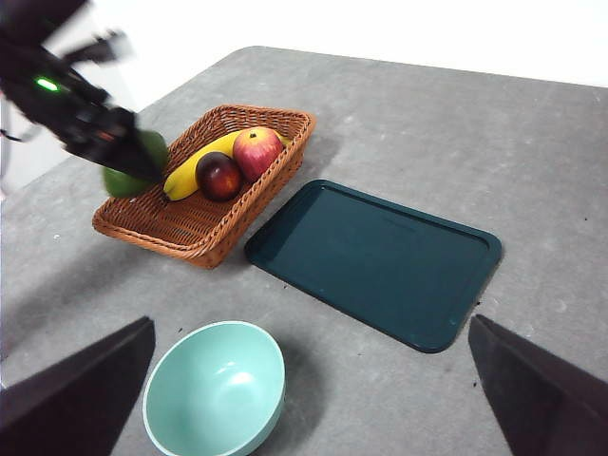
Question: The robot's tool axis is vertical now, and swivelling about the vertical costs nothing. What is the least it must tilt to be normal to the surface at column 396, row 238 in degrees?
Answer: about 0°

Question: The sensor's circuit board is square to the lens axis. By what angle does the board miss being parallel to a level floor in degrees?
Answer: about 46°

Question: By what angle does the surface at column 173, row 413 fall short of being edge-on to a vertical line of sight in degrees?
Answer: about 29°

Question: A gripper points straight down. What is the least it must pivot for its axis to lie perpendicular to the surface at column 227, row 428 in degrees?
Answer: about 11°

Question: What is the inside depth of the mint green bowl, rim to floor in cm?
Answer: about 4.9 cm

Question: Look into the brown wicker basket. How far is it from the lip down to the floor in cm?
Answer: about 5.6 cm

